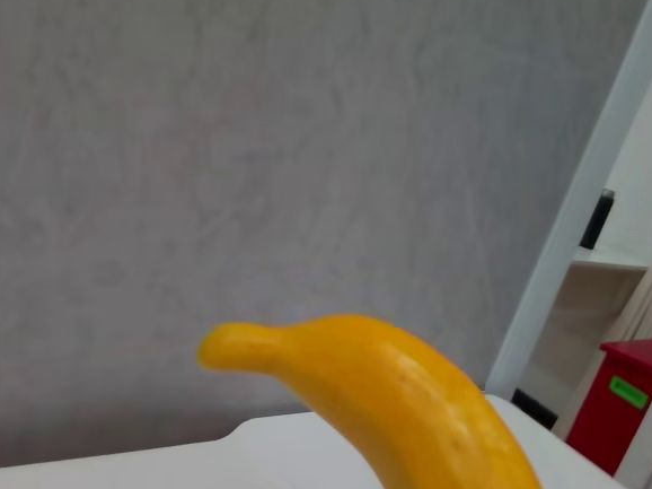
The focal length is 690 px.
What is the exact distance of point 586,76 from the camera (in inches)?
26.55

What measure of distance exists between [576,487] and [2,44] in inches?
24.41

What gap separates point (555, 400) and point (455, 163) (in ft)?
4.64

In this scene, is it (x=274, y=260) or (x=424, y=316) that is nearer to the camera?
(x=274, y=260)

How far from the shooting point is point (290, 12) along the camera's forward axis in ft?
1.59

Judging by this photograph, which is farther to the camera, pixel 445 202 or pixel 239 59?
pixel 445 202

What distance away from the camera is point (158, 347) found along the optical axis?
1.799 feet

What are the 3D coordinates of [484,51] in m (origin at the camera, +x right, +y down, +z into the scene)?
(0.136, -0.166, 0.594)

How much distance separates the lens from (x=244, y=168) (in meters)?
0.52

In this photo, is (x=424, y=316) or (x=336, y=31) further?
(x=424, y=316)

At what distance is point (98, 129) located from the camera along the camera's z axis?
44.9 cm

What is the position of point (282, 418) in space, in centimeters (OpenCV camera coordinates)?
(-4.0, 16.0, 63.5)

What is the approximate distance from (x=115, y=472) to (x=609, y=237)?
171.5 cm

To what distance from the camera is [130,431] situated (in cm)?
56.9

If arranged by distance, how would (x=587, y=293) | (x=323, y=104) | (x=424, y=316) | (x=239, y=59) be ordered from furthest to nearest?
1. (x=587, y=293)
2. (x=424, y=316)
3. (x=323, y=104)
4. (x=239, y=59)

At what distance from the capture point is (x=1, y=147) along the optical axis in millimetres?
422

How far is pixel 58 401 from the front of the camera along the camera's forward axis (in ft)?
1.70

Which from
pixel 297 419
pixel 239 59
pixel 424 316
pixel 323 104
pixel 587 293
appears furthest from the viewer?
pixel 587 293

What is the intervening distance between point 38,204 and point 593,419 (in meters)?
1.27

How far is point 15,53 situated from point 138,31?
0.07 m

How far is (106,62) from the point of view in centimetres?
43.4

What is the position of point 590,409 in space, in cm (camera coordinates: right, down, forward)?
(54.0, 33.7, 143.0)

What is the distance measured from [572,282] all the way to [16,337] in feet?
4.93
